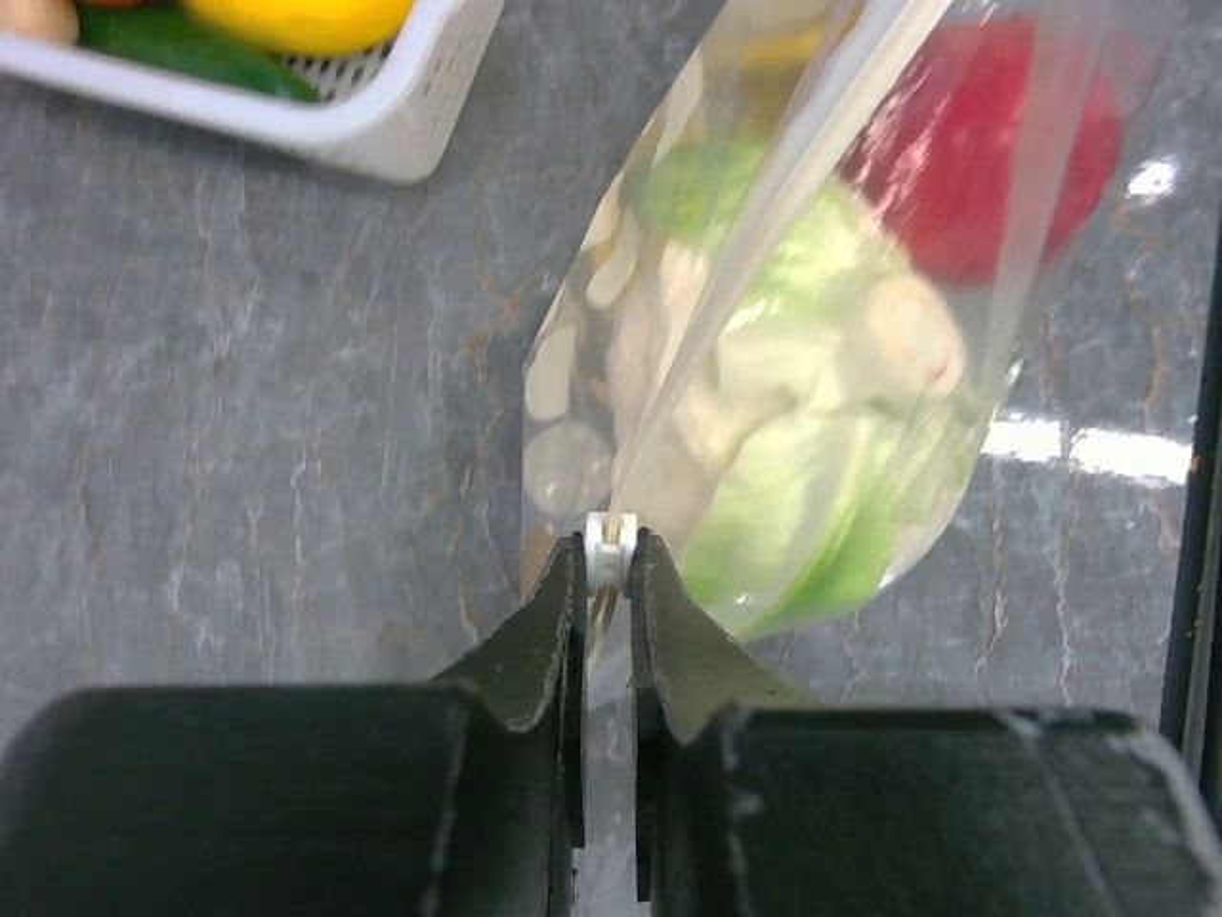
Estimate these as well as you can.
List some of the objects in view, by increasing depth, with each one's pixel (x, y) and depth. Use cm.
1. white plastic basket: [388, 111]; 25.7 cm
2. green cucumber: [153, 35]; 34.5 cm

